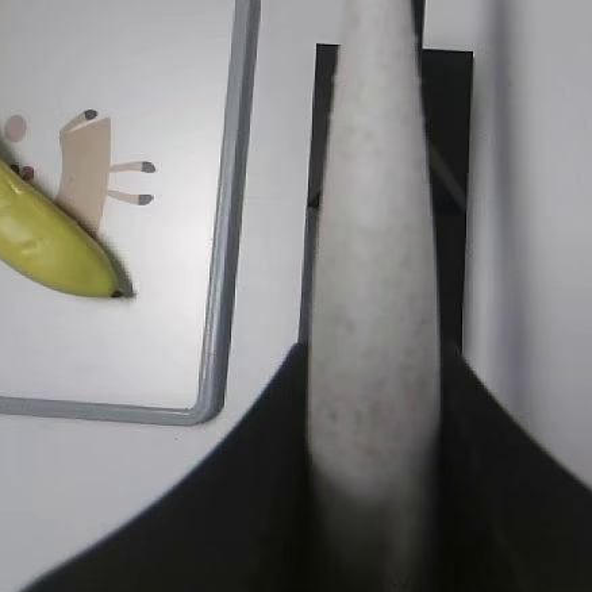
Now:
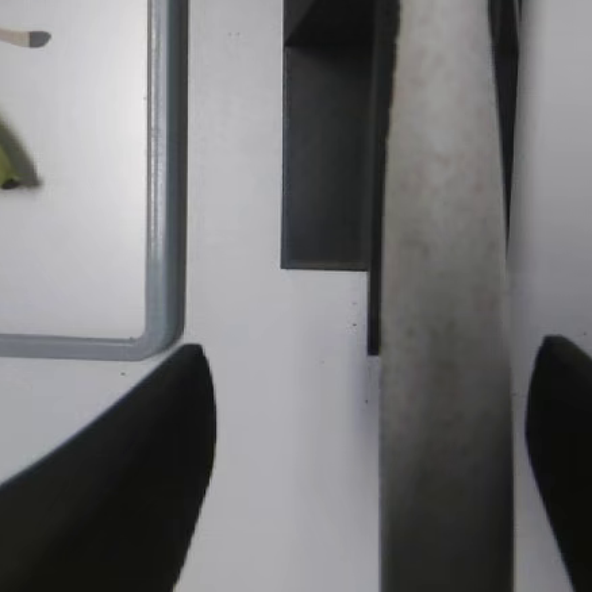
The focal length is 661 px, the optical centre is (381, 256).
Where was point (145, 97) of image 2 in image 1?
[211, 239]
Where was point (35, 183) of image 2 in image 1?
[132, 294]
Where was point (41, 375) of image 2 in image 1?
[116, 436]
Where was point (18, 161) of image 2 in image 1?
[122, 279]
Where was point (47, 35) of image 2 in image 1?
[151, 197]
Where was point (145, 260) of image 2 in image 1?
[201, 350]
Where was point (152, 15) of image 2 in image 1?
[221, 186]
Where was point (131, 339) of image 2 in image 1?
[186, 409]
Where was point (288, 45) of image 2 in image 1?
[310, 205]
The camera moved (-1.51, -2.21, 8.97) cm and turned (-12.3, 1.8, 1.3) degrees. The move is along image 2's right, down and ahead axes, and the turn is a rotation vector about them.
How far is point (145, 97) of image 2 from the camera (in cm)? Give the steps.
In image 1: (211, 239)
Lens distortion: small
Corrected for the turn = (211, 239) rotated by (12.3, -1.8, -1.3) degrees = (181, 97)
Parallax in x = 181 - 145 = 36 px
Pixels from centre = 181 - 381 = -200 px
Depth = (focal length · move right - pixels from centre · move ahead) / parallax = (661 · (-1.51) - (-200) · 8.97) / 36 = (-998.11 - (-1794)) / 36 = 795.89 / 36 = 22.1 cm
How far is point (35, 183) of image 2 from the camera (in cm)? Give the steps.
In image 1: (132, 294)
Lens distortion: small
Corrected for the turn = (132, 294) rotated by (12.3, -1.8, -1.3) degrees = (105, 157)
Parallax in x = 105 - 35 = 70 px
Pixels from centre = 105 - 381 = -276 px
Depth = (focal length · move right - pixels from centre · move ahead) / parallax = (661 · (-1.51) - (-276) · 8.97) / 70 = (-998.11 - (-2475.72)) / 70 = 1477.61 / 70 = 21.1 cm
